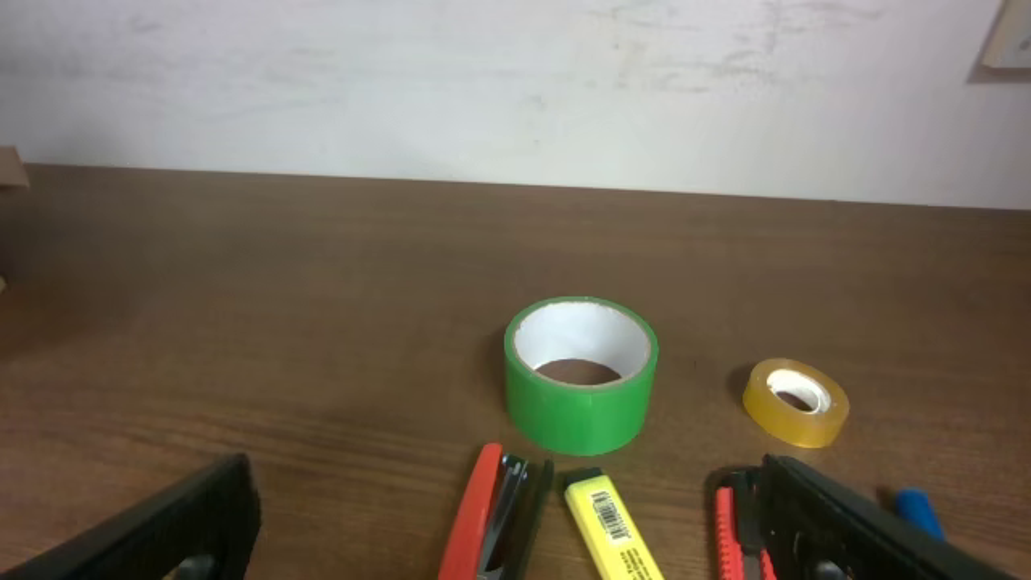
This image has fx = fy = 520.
camera proximity the yellow pen vs the green-edged tape roll at (x=582, y=419): The yellow pen
width (the green-edged tape roll at (x=582, y=419)): 80mm
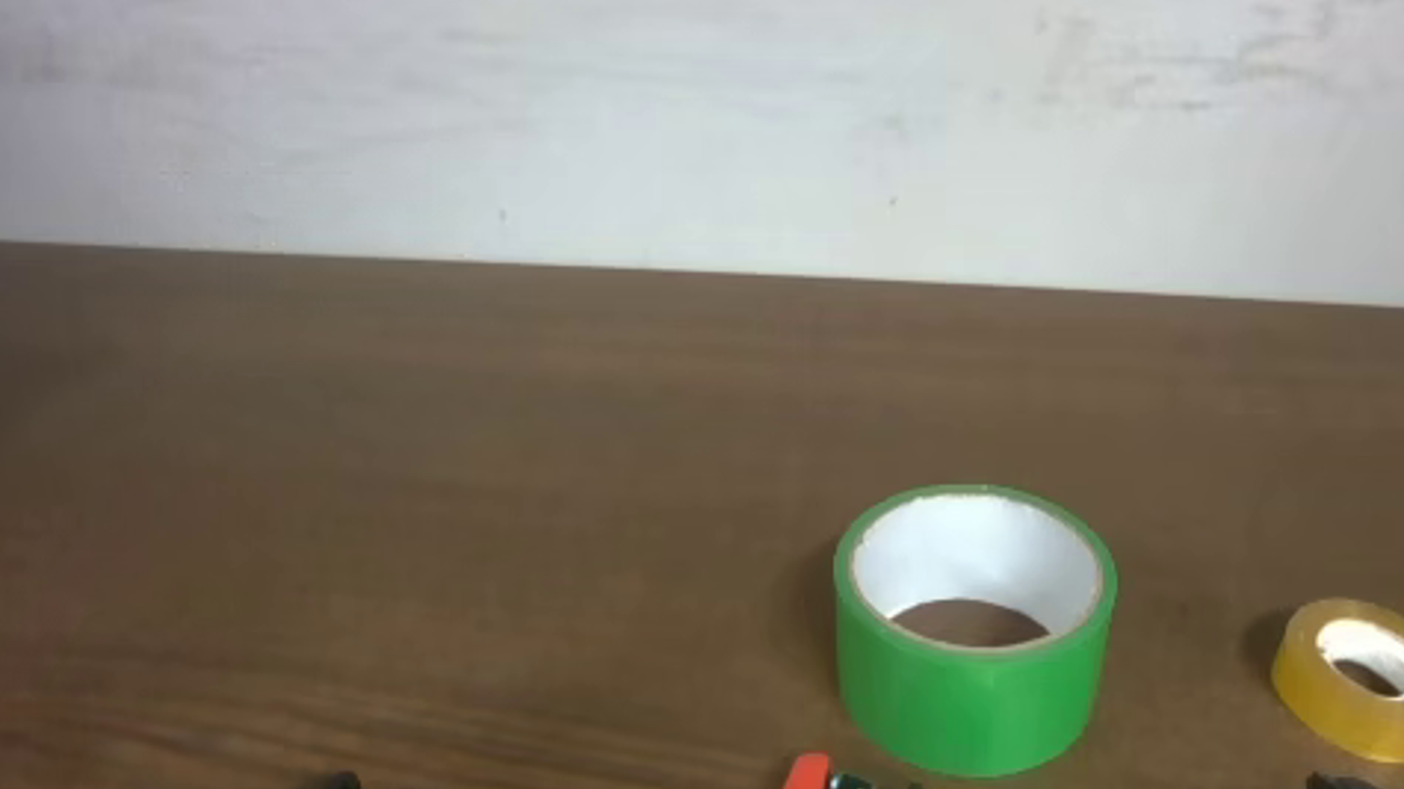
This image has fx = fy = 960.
camera proximity the green-edged tape roll at (x=973, y=710) vs the yellow tape roll at (x=1346, y=636): The green-edged tape roll
